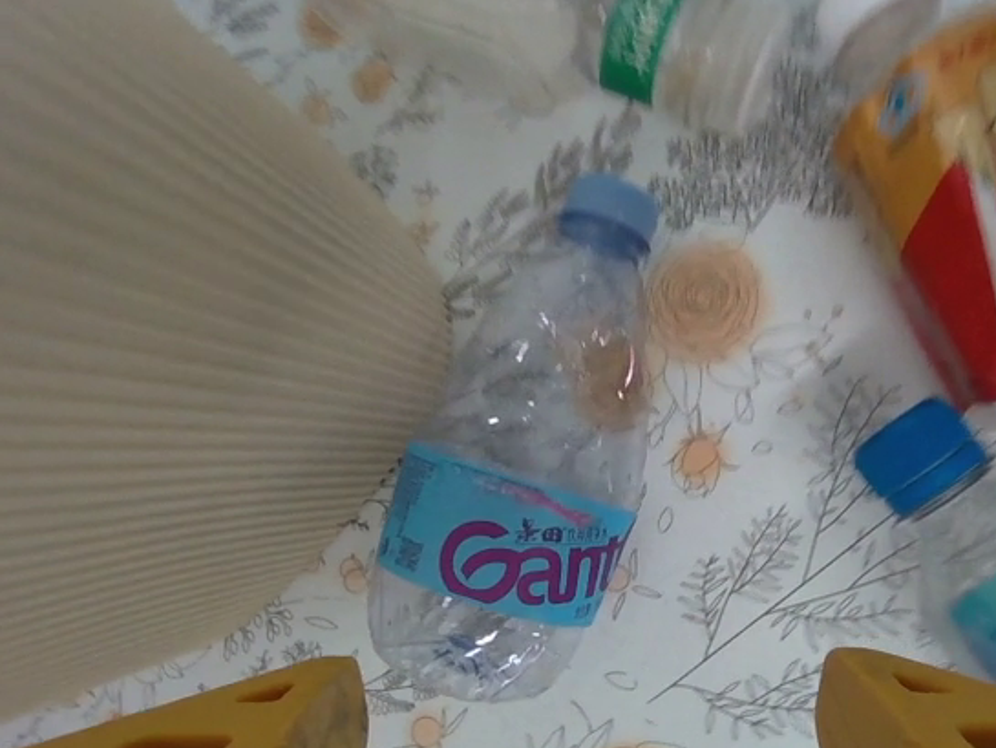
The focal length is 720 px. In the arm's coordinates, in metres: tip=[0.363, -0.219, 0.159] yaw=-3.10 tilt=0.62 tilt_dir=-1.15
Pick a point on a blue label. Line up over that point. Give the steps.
Blue label: at (521, 512)
Where the gripper would land: (709, 581)
Error right in the picture: about -0.046 m
Error up in the picture: about 0.023 m
Picture right, in the arm's axes = (cos(yaw), sin(yaw)) = (cos(-3.10), sin(-3.10)) = (-0.999, -0.042)
Picture up, in the arm's axes = (-sin(yaw), cos(yaw)) = (0.042, -0.999)
Move = error right * picture right + error up * picture up = -0.046 * (-0.999, -0.042) + 0.023 * (0.042, -0.999) = (0.047, -0.021) m
New position = tip + move = (0.363, -0.219) + (0.047, -0.021) = (0.410, -0.240) m
Length of the move = sqrt(0.047^2 + (-0.021)^2) = 0.051 m
Lined up before moving (within 0.02 m)? 0.051 >= 0.02, so no
